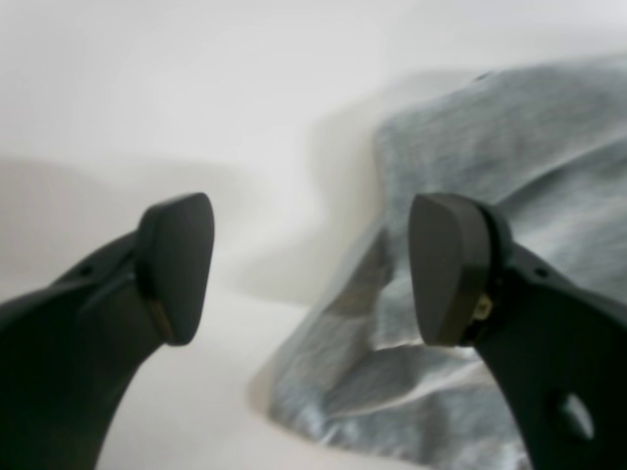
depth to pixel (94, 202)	19.4 centimetres
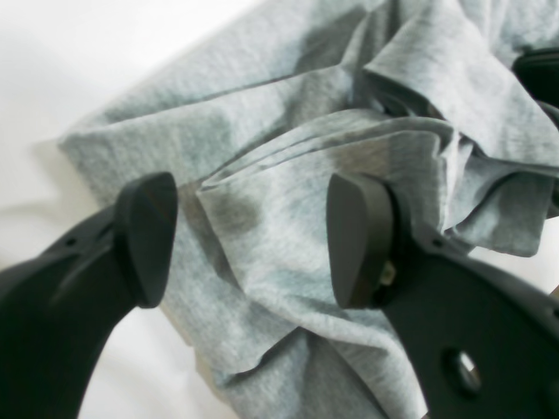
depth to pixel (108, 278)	7.5 centimetres
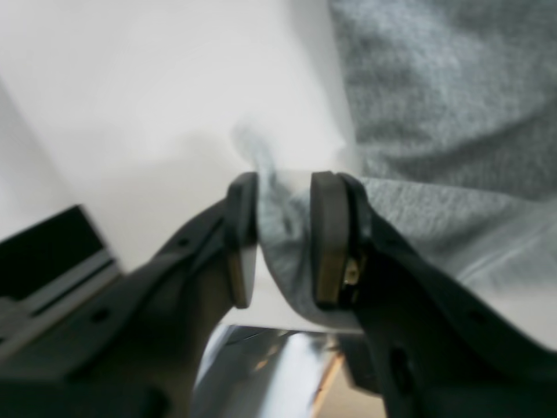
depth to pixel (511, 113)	13.2 centimetres
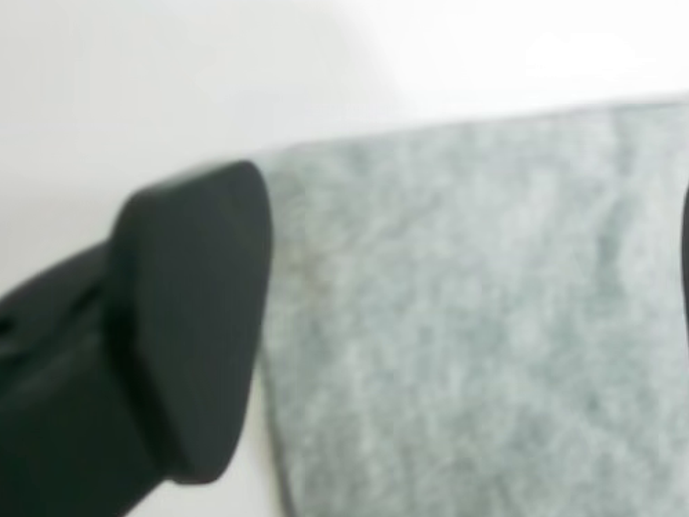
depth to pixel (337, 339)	19.0 centimetres
